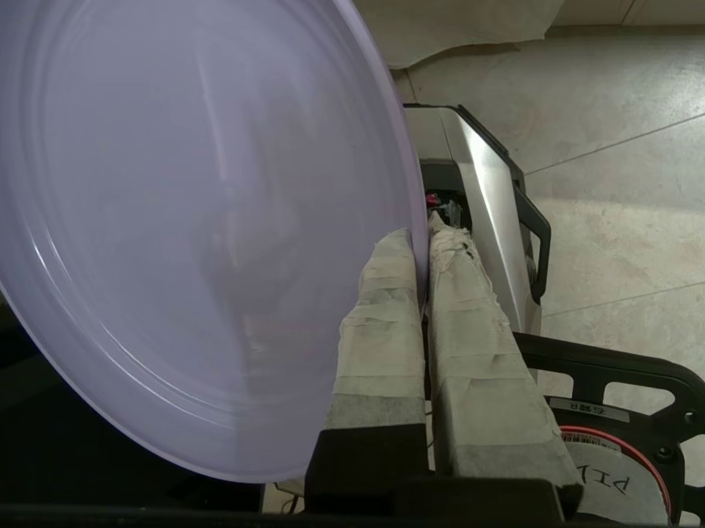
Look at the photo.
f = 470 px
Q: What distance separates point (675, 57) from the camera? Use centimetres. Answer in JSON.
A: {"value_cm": 86.1}
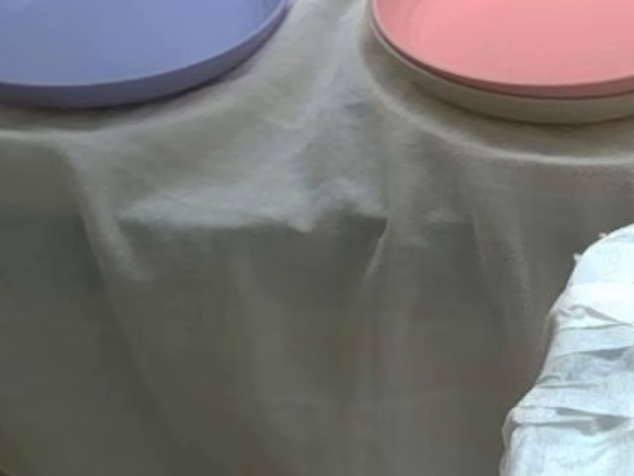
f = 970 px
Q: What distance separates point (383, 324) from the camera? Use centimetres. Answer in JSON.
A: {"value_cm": 48.0}
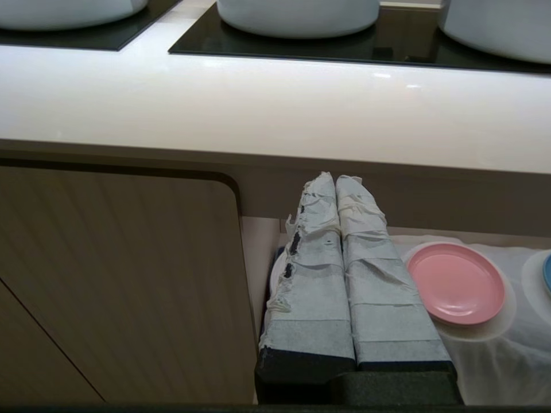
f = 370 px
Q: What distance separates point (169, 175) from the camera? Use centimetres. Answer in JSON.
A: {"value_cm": 45.5}
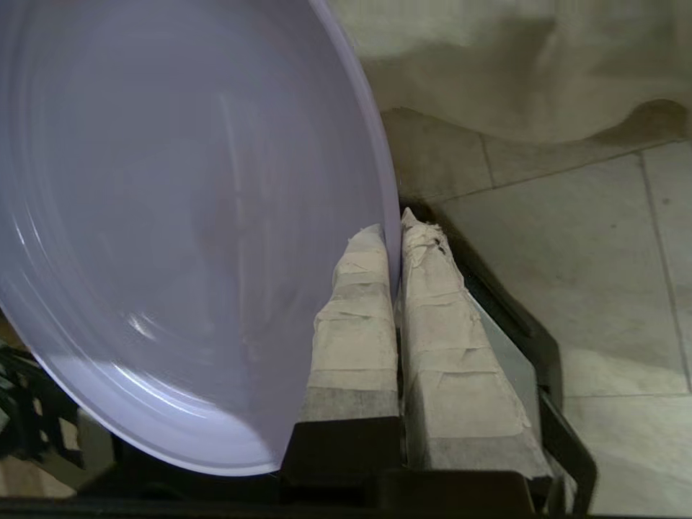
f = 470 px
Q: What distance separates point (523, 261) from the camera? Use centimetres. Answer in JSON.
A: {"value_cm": 67.8}
